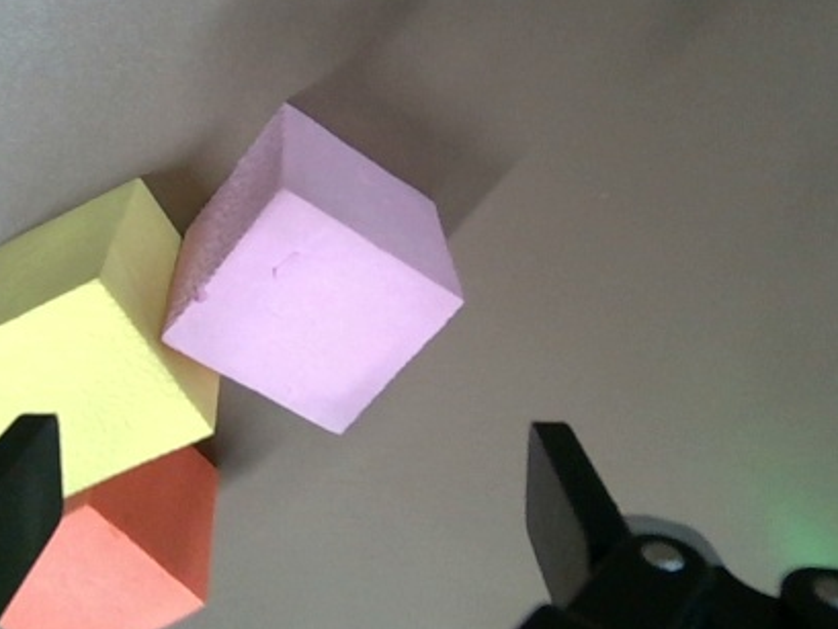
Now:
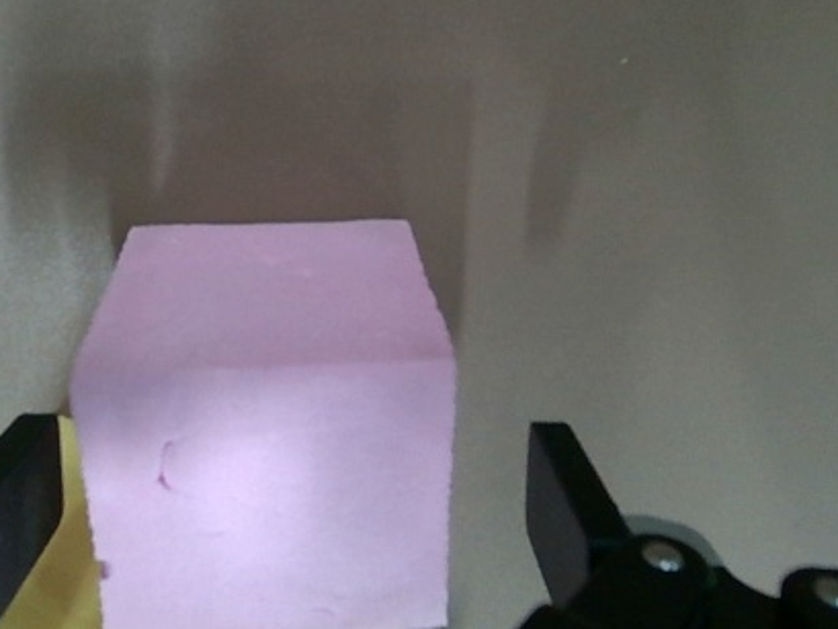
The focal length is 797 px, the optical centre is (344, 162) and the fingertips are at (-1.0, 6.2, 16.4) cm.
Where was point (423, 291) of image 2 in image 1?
[444, 251]
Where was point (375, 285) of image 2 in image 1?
[422, 234]
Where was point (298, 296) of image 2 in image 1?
[384, 213]
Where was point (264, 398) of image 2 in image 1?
[361, 260]
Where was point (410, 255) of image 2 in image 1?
[437, 225]
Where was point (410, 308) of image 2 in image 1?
[441, 259]
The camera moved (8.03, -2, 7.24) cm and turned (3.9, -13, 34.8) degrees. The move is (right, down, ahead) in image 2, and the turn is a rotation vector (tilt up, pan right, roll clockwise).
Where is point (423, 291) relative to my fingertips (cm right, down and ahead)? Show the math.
Match in image 1: (444, 251)
Lens distortion: small
With the camera's turn undone = (444, 251) rotated by (-3.9, 13, -34.8) degrees = (680, 176)
Shift in x = 680 - 423 = 257 px
Pixels from centre = 680 - 344 = 336 px
Depth = (focal length * move right - pixels from centre * move ahead) / shift = (797 * 8.03 - 336 * 7.24) / 257 = (6399.91 - 2432.64) / 257 = 3967.27 / 257 = 15.4 cm
Right of the camera = (x - centre x) * depth / focal length = (423 - 344) * 15.4 / 797 = 1.5 cm
Down from the camera = (y - centre y) * depth / focal length = (291 - 162) * 15.4 / 797 = 2.5 cm
Offset = (right, down, depth) - fingertips = (1.5, 2.5, 15.4) - (-1.0, 6.2, 16.4) = (2.5, -3.7, -1.0) cm
Would the fingertips close on that exact spot? no
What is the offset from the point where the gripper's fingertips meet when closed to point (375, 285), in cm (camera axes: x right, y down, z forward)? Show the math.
Match in image 1: (422, 234)
Lens distortion: small
With the camera's turn undone = (422, 234) rotated by (-3.9, 13, -34.8) degrees = (648, 175)
Shift in x = 648 - 375 = 273 px
Pixels from centre = 648 - 344 = 304 px
Depth = (focal length * move right - pixels from centre * move ahead) / shift = (797 * 8.03 - 304 * 7.24) / 273 = (6399.91 - 2200.96) / 273 = 4198.95 / 273 = 15.4 cm
Right of the camera = (x - centre x) * depth / focal length = (375 - 344) * 15.4 / 797 = 0.6 cm
Down from the camera = (y - centre y) * depth / focal length = (285 - 162) * 15.4 / 797 = 2.4 cm
Offset = (right, down, depth) - fingertips = (0.6, 2.4, 15.4) - (-1.0, 6.2, 16.4) = (1.6, -3.8, -1.0) cm
Would the fingertips close on that exact spot? no
